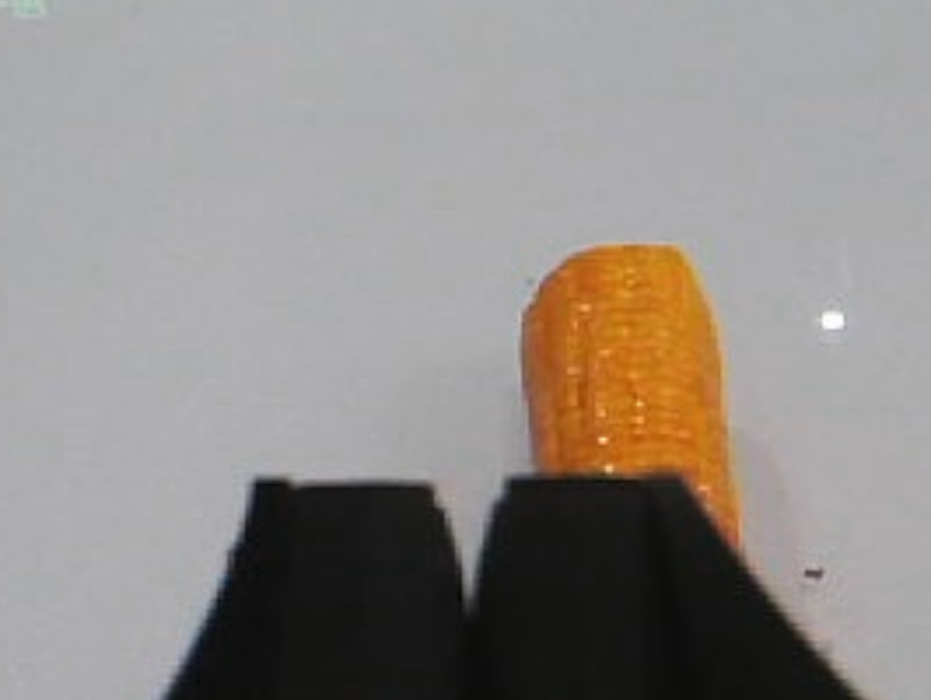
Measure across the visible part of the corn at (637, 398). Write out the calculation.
Real size ≈ 4.1 cm
Endpoints: (529, 412), (727, 388)
Size in the image = √((727 − 529)² + (412 − 388)²) = 199 px
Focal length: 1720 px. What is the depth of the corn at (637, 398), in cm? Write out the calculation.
Distance from the camera = focal length × real size ÷ size in the image = 1720 × 4.1 ÷ 199 = 35.4 cm
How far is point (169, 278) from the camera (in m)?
0.492
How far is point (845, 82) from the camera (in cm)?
53.2
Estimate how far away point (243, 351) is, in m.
0.455
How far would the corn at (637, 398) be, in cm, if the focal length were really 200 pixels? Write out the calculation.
Distance from the camera = focal length × real size ÷ size in the image = 200 × 4.1 ÷ 199 = 4.1 cm
